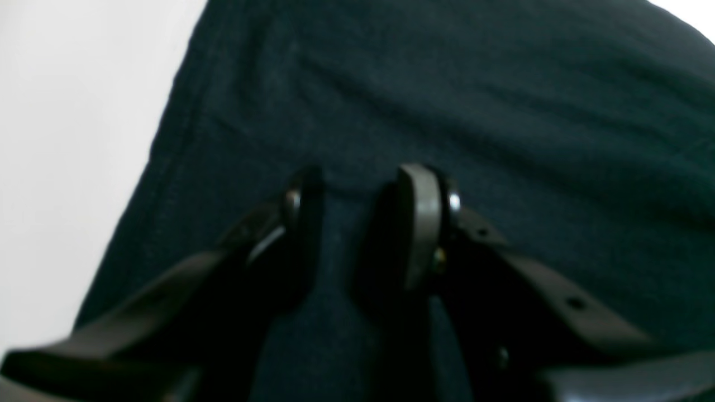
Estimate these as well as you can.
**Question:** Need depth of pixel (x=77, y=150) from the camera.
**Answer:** 121 mm

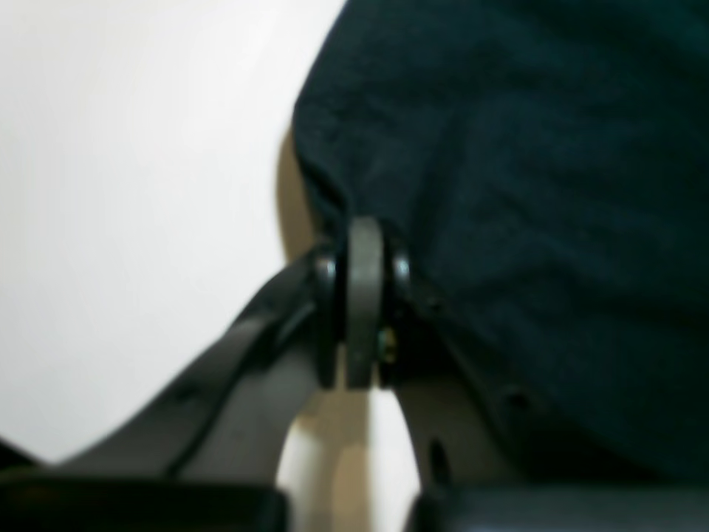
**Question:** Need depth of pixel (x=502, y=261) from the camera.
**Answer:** 145 mm

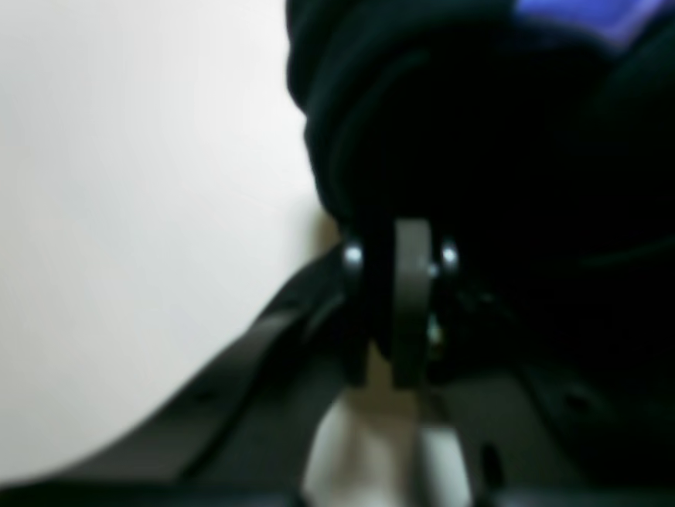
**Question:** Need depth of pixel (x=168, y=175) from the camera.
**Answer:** 184 mm

